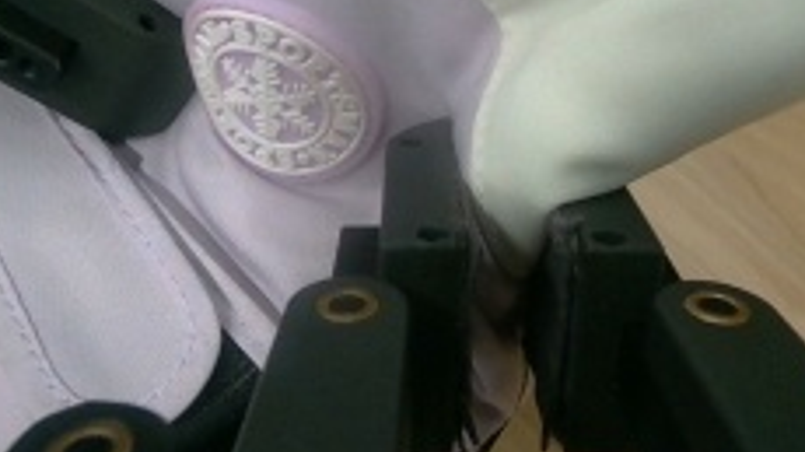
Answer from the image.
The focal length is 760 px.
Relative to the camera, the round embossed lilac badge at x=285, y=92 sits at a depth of 3.8 inches.
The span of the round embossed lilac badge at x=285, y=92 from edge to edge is 1.1 inches.
